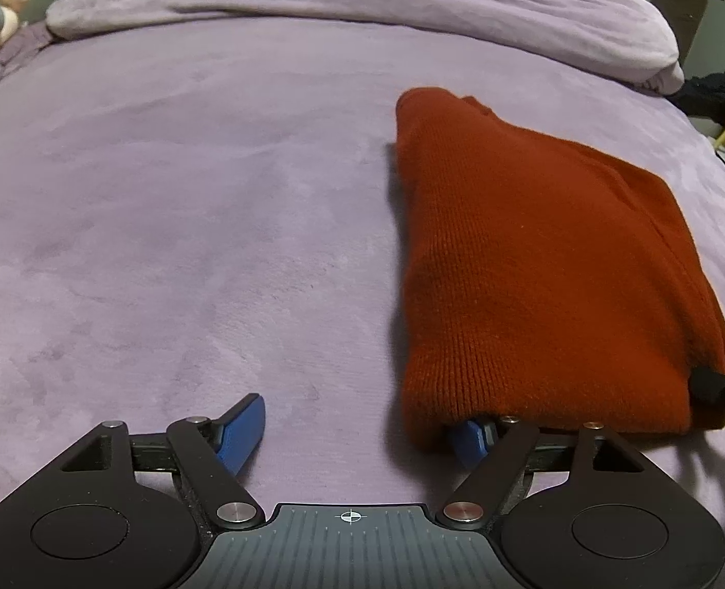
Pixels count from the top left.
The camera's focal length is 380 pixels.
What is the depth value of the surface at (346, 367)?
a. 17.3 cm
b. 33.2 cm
a.
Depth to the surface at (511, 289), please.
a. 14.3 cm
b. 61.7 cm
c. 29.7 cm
a.
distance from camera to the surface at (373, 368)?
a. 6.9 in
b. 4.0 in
a.
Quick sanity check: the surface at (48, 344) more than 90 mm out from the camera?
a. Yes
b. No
a.
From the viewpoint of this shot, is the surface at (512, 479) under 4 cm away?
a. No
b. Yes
a.
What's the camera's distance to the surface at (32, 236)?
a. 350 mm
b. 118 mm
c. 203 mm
c.
